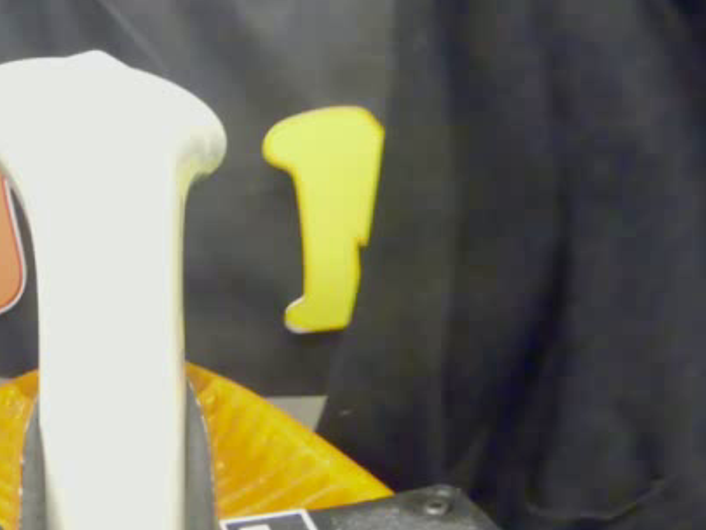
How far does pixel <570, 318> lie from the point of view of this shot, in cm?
23.4 cm.
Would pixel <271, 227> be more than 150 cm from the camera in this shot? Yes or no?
No.
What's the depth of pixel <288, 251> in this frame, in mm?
682 mm.
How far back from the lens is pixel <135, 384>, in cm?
10.6 cm.
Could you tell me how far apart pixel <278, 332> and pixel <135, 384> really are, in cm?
62.1 cm.
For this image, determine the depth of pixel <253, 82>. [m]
0.608 m.
